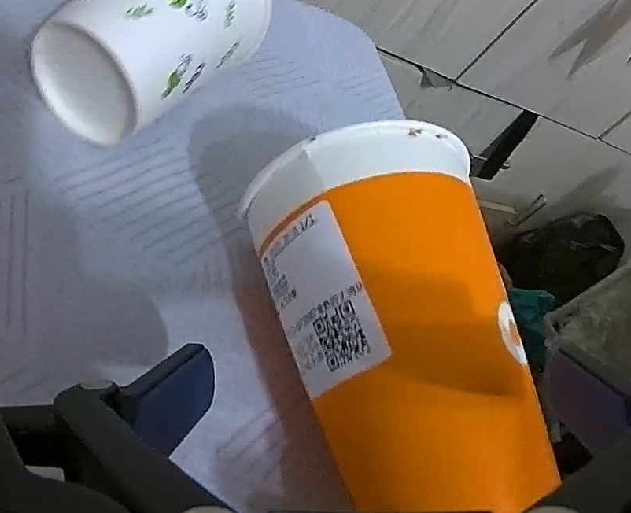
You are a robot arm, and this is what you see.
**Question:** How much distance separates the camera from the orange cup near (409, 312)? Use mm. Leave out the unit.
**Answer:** 157

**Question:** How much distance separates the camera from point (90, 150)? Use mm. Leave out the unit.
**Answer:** 206

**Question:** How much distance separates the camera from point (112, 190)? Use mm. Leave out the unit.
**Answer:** 204

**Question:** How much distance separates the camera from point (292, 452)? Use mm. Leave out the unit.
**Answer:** 190

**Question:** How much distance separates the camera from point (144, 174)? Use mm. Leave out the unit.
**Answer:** 215

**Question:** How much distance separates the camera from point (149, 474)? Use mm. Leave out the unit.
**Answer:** 74

